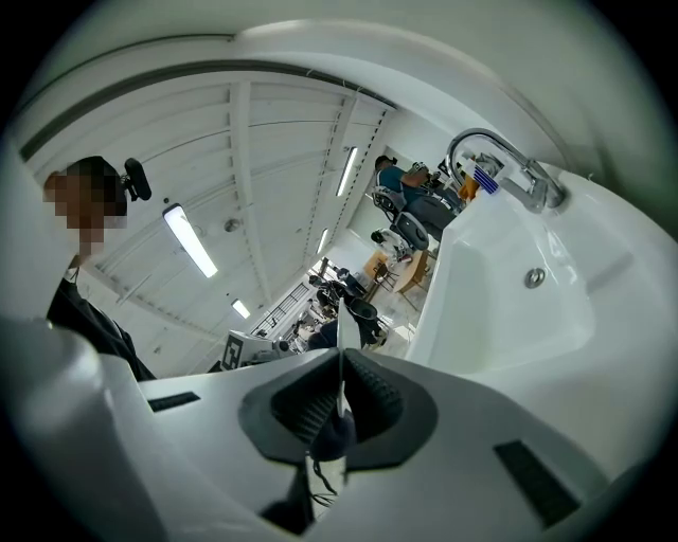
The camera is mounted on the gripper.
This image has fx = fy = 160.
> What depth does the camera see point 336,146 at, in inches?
Roughly 106.1 in from the viewpoint.
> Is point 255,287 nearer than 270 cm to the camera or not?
no
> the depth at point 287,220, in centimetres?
Depth: 338.0 cm.
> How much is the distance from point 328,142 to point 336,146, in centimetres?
It comes to 17.5 cm.
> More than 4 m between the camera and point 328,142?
no
